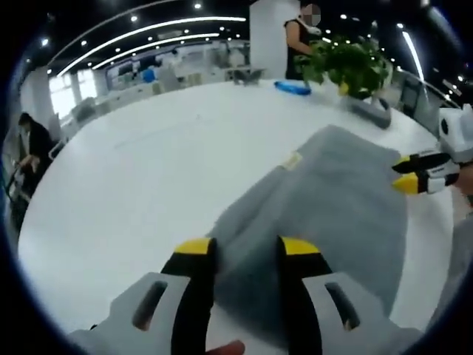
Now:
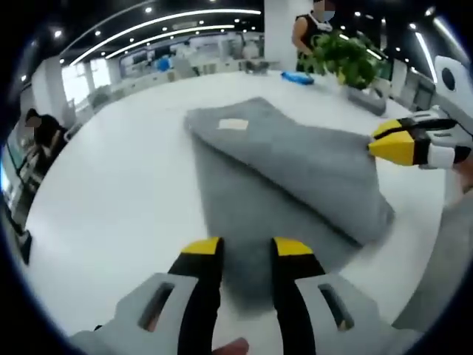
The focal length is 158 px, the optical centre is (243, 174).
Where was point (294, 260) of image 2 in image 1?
on the gripper
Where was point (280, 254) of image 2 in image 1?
on the gripper
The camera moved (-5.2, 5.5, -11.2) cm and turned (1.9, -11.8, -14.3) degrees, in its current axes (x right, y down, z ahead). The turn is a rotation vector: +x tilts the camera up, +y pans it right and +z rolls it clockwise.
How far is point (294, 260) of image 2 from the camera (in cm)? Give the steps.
Same point in image 1: it moves with the camera, so can't triangulate
Estimated depth ~ 7.6 cm
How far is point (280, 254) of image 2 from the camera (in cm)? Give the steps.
Same point in image 1: it moves with the camera, so can't triangulate
Estimated depth ~ 8.4 cm
